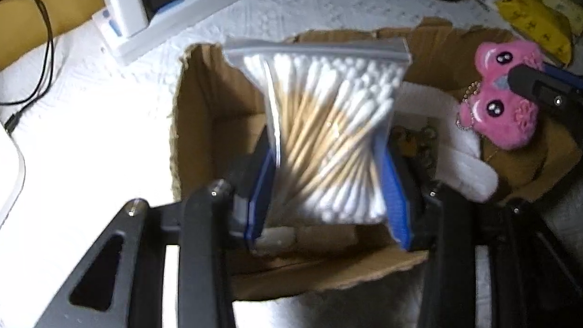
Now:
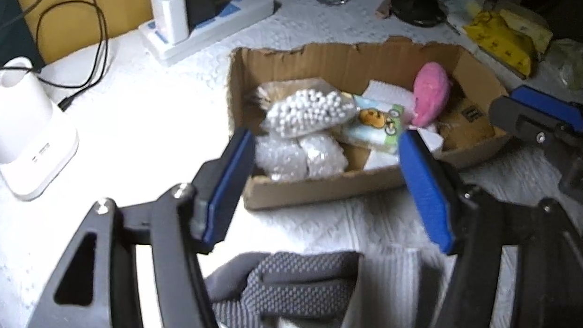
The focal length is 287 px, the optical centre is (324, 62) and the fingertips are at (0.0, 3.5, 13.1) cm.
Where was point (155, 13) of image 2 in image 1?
out of view
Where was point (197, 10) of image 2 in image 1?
out of view
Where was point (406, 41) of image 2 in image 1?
[444, 26]
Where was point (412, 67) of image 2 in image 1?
[450, 61]
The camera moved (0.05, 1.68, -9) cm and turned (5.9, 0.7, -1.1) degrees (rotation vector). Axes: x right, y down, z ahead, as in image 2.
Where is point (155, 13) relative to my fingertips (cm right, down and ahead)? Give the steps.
Same point in image 1: out of view, so can't triangulate
Estimated depth: about 28.5 cm
Right of the camera: about -19.4 cm
Down from the camera: about -5.7 cm
Offset = (right, down, depth) - fingertips = (-19.4, -5.7, 28.5) - (0.0, 3.5, 13.1) = (-19.4, -9.2, 15.4) cm
Between the fingers? no
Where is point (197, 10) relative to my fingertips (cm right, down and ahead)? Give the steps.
Same point in image 1: out of view, so can't triangulate
Estimated depth: about 31.5 cm
Right of the camera: about -15.1 cm
Down from the camera: about -6.2 cm
Offset = (right, down, depth) - fingertips = (-15.1, -6.2, 31.5) - (0.0, 3.5, 13.1) = (-15.1, -9.7, 18.4) cm
Between the fingers? no
